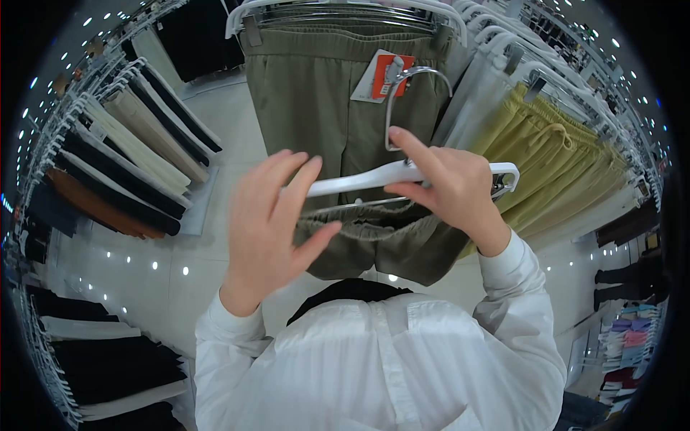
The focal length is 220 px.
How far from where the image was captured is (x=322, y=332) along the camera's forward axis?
0.225m

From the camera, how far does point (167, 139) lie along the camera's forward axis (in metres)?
1.009

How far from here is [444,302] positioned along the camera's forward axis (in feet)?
0.831

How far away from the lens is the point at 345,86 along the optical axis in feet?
1.042

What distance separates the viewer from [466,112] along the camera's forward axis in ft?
1.111

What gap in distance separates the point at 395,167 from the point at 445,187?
0.167ft

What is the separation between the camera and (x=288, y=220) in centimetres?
16.0

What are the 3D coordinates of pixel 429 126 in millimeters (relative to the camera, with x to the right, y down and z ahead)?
(185, -207, 409)

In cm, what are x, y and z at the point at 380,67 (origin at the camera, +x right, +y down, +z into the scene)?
(6.0, -24.2, 27.6)

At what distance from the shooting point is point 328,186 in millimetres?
206

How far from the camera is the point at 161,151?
1.051 m

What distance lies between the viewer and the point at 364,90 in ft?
1.044

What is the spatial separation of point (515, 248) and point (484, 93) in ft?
0.859

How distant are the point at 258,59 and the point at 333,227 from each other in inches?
11.67

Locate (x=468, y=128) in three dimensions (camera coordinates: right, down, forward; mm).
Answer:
(245, -184, 346)
